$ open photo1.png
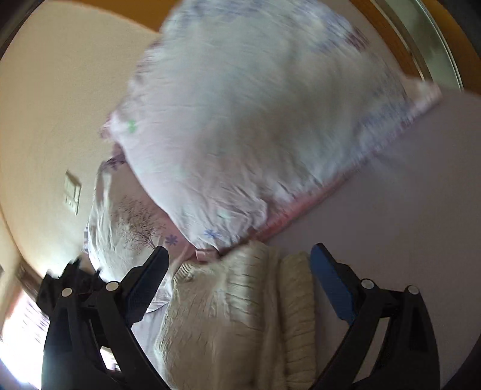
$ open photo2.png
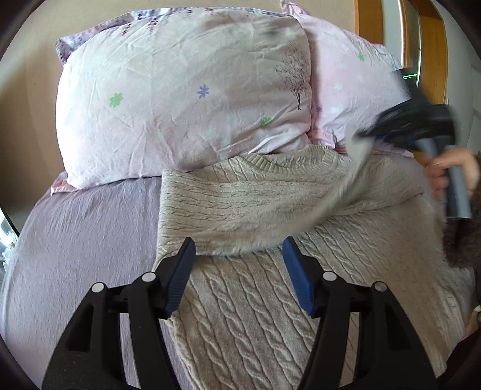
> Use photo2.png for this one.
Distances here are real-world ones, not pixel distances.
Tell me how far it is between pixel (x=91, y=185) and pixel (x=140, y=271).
0.23m
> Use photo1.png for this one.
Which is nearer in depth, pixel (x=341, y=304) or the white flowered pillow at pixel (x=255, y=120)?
Pixel (x=341, y=304)
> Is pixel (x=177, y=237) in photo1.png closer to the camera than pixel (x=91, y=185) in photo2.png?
No
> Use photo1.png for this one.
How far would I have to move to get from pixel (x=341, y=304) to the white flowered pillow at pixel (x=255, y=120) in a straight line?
0.17m
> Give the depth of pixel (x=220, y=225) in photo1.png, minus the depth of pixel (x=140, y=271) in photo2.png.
0.11m
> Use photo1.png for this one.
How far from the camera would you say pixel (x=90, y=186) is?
0.49m
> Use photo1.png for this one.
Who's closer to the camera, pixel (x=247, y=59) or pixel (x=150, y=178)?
Pixel (x=247, y=59)
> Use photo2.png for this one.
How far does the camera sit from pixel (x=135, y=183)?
0.27m
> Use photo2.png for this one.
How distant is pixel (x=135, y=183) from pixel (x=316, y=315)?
0.30m
